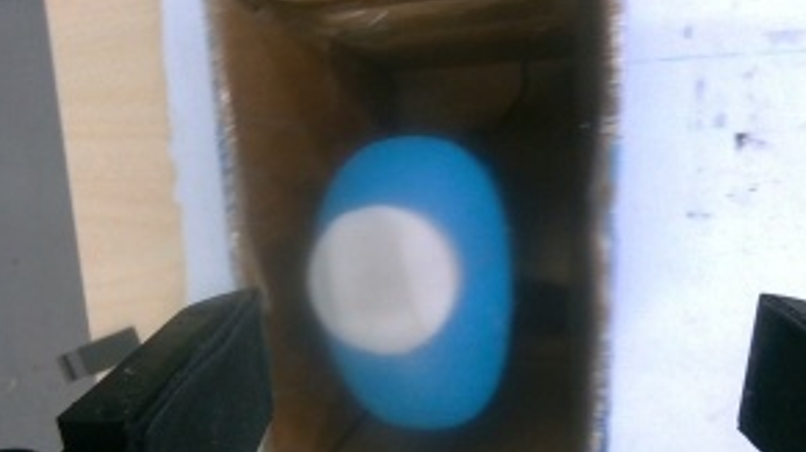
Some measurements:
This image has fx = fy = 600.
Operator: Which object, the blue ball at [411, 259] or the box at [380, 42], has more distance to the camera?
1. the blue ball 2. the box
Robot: 2. the box
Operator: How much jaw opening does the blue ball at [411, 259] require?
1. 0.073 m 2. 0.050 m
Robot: 2. 0.050 m
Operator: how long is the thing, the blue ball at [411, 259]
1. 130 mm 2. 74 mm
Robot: 2. 74 mm
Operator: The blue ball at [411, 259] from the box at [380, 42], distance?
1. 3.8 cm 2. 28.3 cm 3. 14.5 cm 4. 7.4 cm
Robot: 3. 14.5 cm
